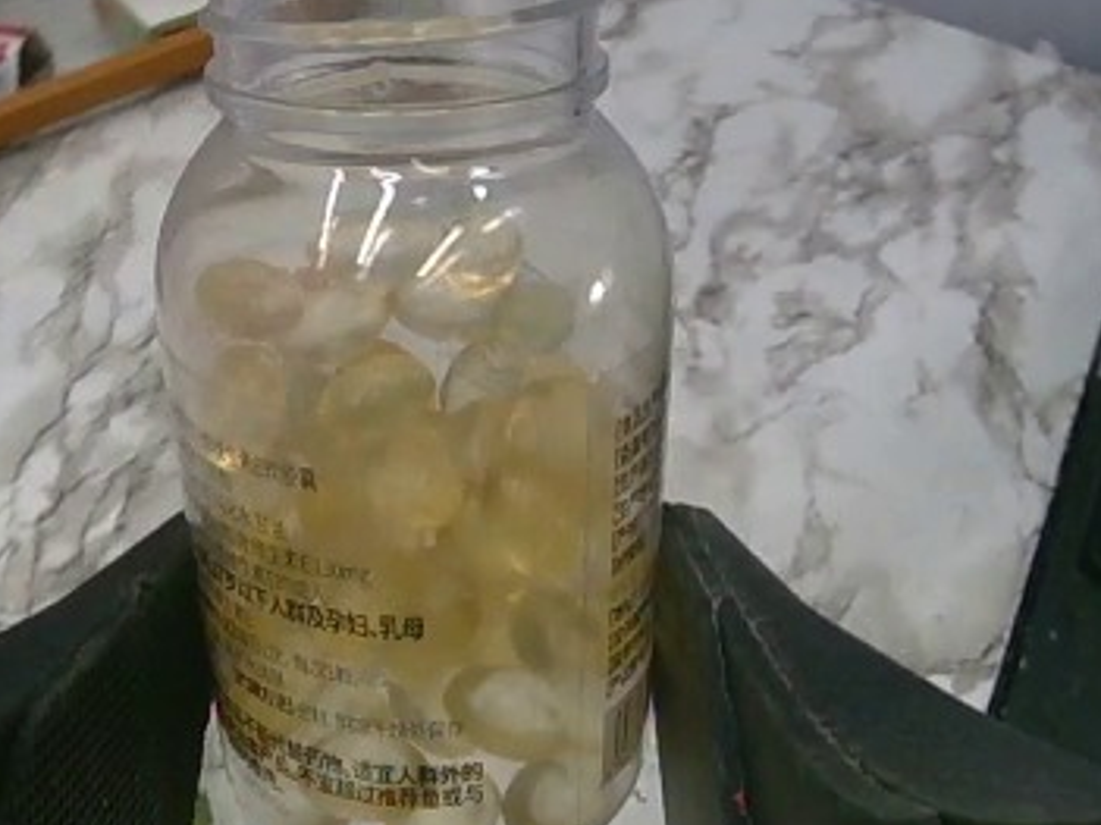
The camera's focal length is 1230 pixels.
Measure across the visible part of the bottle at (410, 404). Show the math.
True size ≈ 4.6 cm
Opposite edges: (177, 404), (663, 404)
Size in the image = 663 - 177 = 486 px
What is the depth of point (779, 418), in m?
0.49
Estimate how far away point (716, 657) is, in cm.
10.8
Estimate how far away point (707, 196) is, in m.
0.59
